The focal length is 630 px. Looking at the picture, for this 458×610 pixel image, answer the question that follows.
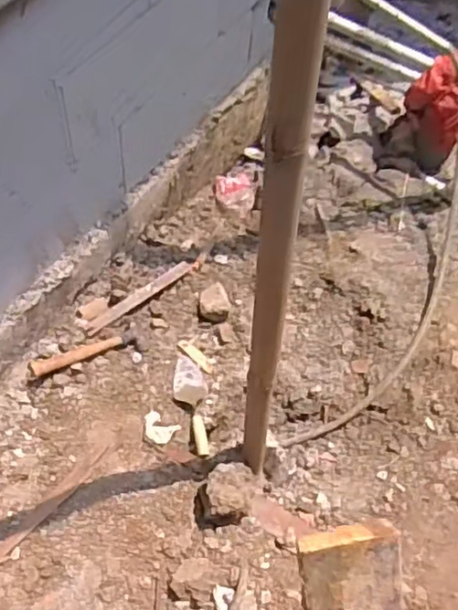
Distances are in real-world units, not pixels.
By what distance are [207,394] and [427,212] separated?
2.898 ft

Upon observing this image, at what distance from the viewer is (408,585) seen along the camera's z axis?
1.402 meters

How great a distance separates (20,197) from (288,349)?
0.806 metres

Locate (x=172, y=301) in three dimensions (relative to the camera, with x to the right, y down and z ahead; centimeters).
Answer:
(-16.4, 0.4, 180.3)

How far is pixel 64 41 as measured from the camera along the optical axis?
132.1 cm

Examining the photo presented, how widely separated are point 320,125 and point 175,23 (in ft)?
2.246

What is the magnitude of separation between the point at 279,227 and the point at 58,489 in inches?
31.86

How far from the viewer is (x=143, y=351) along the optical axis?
1.703 metres

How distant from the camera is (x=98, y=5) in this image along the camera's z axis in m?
1.365

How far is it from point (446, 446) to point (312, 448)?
0.326 metres

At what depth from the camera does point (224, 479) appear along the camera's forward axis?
4.577 feet

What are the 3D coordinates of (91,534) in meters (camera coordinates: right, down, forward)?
(-0.310, 0.524, 1.338)

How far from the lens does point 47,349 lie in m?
1.610

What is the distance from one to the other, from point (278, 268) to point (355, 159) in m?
1.154

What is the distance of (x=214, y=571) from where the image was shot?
1313 mm

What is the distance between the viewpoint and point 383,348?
175.5 centimetres

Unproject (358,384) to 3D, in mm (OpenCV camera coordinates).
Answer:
(332, 224, 1714)

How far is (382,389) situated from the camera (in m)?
1.697
